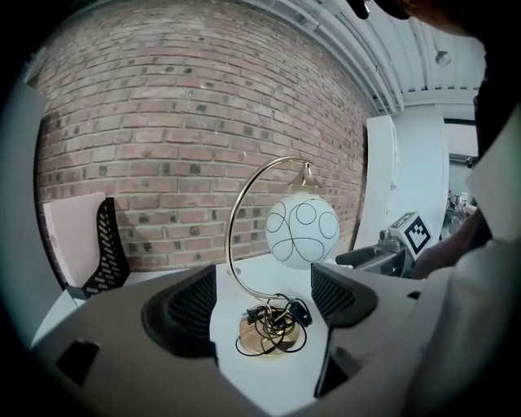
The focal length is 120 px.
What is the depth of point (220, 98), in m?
0.379
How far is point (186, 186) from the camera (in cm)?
39.9
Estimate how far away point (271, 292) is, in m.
0.375
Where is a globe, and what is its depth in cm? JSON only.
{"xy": [302, 230], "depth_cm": 15.7}
